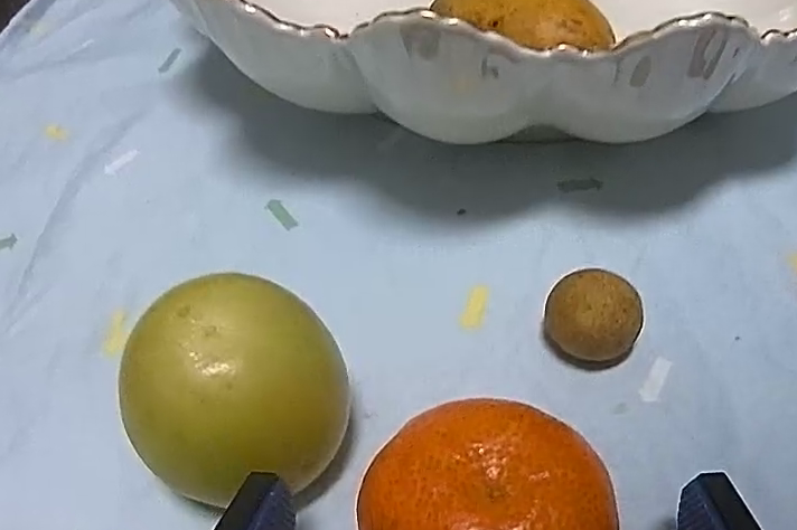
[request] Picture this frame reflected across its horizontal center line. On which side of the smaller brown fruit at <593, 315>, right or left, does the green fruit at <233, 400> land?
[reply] Left
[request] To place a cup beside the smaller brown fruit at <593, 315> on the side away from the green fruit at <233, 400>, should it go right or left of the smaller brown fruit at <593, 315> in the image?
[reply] Right
